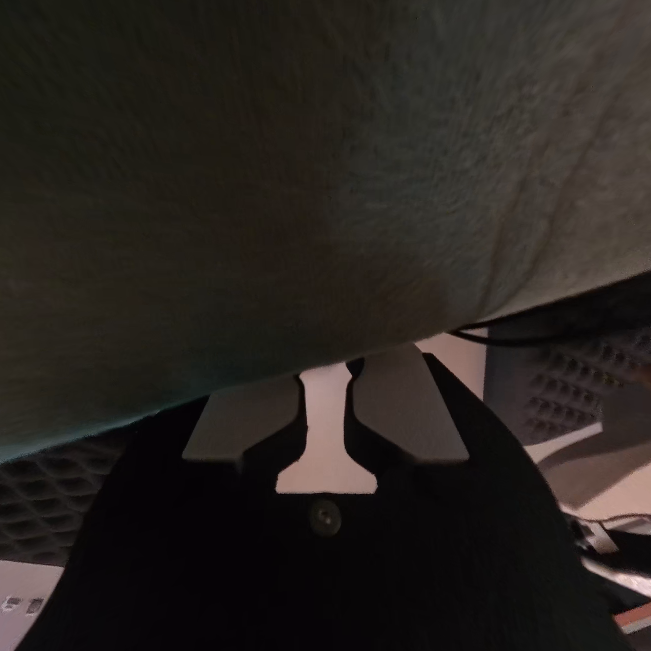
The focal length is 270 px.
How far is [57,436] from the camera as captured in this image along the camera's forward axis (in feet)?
0.175

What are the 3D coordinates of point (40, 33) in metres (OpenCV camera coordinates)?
(-0.026, -0.027, 0.025)

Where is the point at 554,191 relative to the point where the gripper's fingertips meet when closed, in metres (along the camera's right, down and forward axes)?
(0.034, -0.011, -0.103)

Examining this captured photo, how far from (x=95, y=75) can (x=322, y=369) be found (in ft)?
0.453

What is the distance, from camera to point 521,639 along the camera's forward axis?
37 mm

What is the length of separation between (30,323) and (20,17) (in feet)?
0.112

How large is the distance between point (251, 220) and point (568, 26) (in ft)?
0.133

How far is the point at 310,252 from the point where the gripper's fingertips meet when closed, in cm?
10.2

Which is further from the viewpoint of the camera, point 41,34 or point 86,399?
point 86,399

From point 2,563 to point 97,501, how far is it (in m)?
0.256

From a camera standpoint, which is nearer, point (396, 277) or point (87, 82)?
point (87, 82)

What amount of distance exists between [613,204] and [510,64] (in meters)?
0.030

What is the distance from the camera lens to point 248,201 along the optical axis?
3.5 cm

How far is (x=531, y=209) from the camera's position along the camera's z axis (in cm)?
4.3

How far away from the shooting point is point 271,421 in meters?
0.071

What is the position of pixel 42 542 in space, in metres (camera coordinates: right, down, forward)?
(-0.158, 0.121, 0.152)

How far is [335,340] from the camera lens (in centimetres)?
5.9

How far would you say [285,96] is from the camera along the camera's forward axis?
0.029 metres

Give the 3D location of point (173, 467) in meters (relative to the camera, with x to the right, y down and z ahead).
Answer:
(-0.034, 0.032, 0.061)

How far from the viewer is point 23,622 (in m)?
0.239

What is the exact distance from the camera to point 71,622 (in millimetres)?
41

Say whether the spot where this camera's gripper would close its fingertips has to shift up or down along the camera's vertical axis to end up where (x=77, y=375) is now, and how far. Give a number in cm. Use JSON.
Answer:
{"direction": "down", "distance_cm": 1.7}

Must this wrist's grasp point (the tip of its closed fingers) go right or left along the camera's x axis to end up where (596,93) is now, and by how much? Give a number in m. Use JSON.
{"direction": "right", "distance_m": 0.033}

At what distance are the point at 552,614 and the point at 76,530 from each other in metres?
0.219
